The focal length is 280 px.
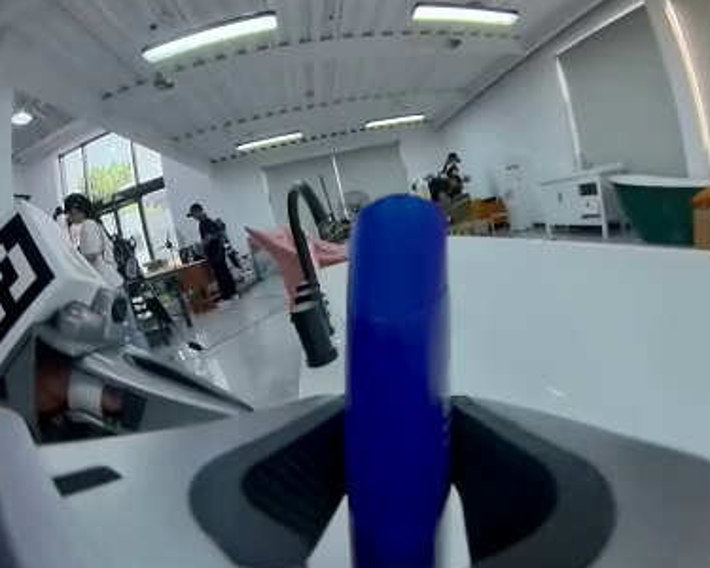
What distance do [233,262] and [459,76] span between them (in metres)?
5.067

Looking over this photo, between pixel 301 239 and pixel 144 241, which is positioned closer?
pixel 301 239

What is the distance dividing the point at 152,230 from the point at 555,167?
8.278m

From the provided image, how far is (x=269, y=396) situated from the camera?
5.252ft

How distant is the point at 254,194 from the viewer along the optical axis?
19.123ft

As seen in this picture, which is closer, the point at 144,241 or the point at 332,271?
the point at 332,271

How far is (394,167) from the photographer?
17.416ft

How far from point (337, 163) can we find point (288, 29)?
302.1 centimetres

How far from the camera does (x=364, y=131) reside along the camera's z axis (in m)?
5.109

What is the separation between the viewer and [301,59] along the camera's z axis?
2705mm

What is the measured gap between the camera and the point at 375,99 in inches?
177.75

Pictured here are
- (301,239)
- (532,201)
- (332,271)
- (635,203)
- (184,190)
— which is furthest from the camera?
(184,190)

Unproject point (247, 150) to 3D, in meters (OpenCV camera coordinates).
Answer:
(-2.253, -2.624, 5.345)

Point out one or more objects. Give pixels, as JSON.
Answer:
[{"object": "bottle", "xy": [396, 432]}]

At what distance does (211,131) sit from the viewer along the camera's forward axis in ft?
14.286

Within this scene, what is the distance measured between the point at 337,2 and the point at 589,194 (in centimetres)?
347.2

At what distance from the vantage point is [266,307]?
369.5 cm

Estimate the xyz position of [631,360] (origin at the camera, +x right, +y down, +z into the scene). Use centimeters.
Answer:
(63.5, 20.3, 47.4)
